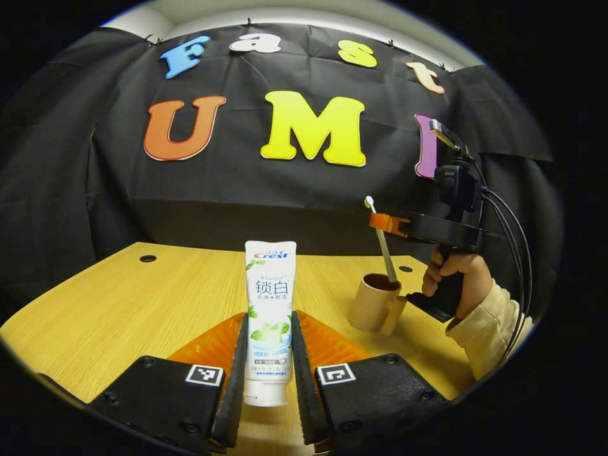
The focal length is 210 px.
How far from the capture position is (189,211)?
55.7cm

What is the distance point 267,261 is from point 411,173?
0.743 m

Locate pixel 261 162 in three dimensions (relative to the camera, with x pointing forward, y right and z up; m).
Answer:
(0.580, -0.125, 0.229)

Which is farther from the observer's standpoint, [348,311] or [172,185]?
[172,185]

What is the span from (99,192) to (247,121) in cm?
58.6

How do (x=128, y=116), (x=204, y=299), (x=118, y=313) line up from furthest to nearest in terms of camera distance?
1. (x=128, y=116)
2. (x=204, y=299)
3. (x=118, y=313)

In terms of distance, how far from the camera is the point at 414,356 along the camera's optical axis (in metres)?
0.233

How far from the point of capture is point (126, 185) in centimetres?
45.8

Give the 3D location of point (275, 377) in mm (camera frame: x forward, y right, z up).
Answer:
(91, -12, -104)

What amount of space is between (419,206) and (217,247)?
76.3cm

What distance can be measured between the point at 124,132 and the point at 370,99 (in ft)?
2.917

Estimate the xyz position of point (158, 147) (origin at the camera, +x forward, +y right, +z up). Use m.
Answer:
(0.483, -0.455, 0.306)

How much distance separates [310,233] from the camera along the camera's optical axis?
662 millimetres

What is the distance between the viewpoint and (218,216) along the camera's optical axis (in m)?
0.585

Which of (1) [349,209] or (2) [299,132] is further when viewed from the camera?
(1) [349,209]

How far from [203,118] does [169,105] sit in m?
0.160

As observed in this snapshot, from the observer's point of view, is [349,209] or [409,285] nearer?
[409,285]

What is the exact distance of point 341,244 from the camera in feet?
2.288

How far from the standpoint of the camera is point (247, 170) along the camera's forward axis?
57.5 cm

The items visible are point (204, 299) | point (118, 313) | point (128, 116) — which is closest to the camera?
point (118, 313)

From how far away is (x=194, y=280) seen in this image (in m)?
0.400

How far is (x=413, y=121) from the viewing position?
0.631 metres

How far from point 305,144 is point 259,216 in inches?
11.68
